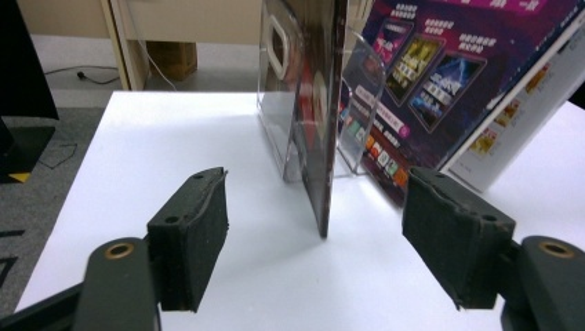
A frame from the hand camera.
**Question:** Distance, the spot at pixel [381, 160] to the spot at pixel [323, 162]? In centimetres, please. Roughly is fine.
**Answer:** Around 12 cm.

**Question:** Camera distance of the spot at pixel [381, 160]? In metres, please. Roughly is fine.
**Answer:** Maybe 0.32 m.

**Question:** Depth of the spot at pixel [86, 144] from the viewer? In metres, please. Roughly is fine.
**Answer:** Roughly 1.29 m.

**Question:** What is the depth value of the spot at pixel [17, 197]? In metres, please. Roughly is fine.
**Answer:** Its depth is about 1.04 m.

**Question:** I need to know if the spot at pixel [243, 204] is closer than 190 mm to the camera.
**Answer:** No.

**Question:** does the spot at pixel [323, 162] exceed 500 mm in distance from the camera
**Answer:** No.

